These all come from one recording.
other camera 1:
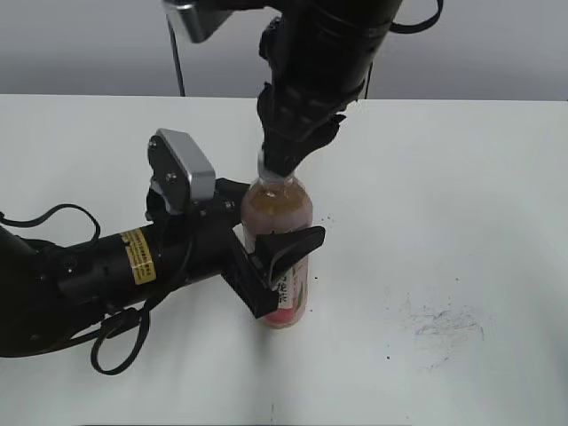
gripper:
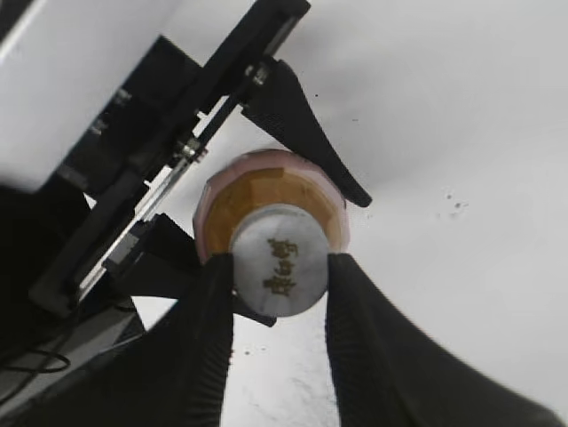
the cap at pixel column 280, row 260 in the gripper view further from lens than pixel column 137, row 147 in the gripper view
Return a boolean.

false

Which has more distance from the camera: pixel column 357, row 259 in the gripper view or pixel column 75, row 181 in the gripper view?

pixel column 357, row 259 in the gripper view

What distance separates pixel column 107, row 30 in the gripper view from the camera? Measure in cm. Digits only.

8.9

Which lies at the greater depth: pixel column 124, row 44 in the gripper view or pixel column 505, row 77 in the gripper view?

pixel column 505, row 77 in the gripper view

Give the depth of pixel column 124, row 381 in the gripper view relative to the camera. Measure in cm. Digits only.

6.6

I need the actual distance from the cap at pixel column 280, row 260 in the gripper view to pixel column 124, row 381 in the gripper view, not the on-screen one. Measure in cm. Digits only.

5.7

